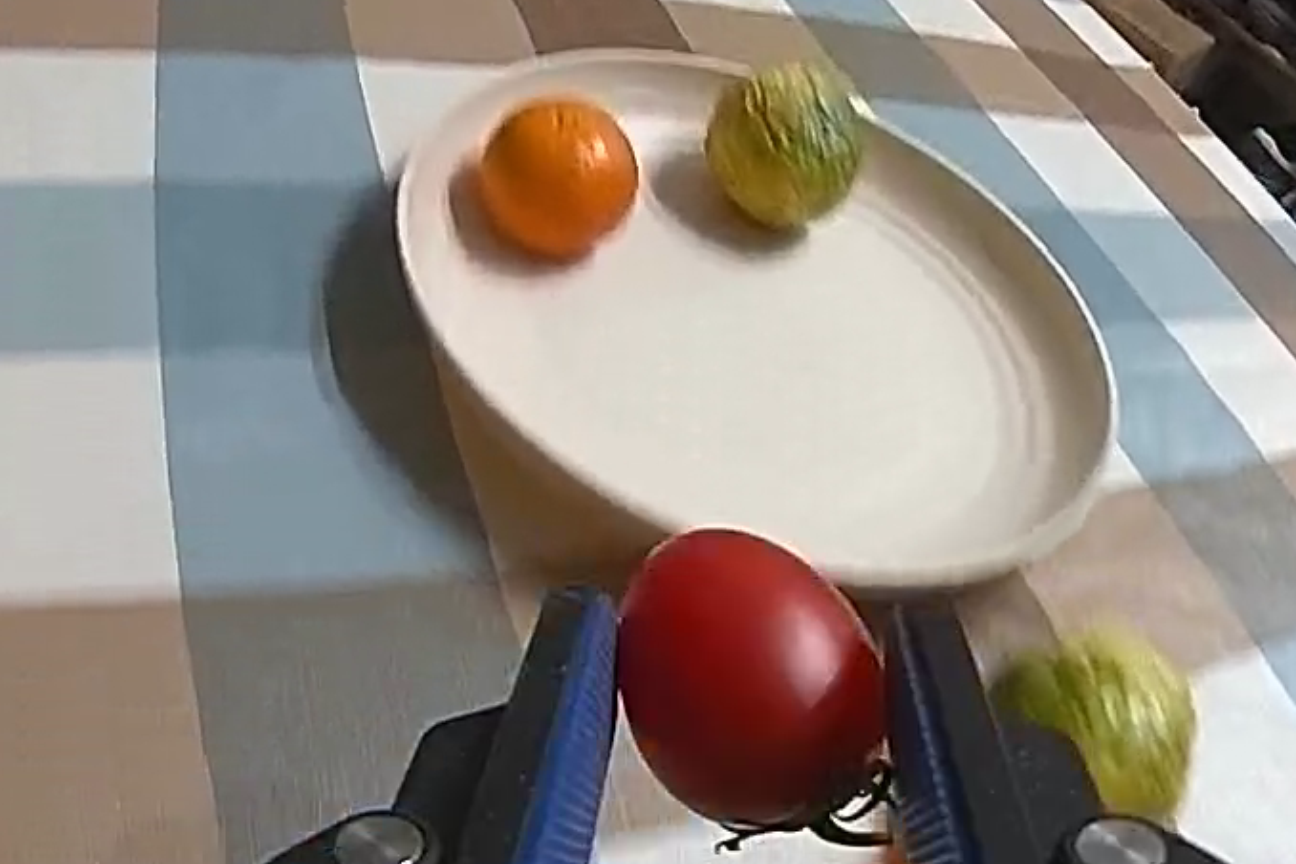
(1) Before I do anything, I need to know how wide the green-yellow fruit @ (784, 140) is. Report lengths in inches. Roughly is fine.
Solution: It's about 2 inches across.
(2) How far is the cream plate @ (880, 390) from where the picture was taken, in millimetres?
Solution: Approximately 318 millimetres.
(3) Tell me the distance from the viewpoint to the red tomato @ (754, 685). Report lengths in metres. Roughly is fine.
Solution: It's about 0.12 metres away.
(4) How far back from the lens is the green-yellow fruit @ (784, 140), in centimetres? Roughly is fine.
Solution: Estimated at 33 centimetres.
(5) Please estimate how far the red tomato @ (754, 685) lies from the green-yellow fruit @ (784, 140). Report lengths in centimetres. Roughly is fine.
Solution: 23 centimetres or so.
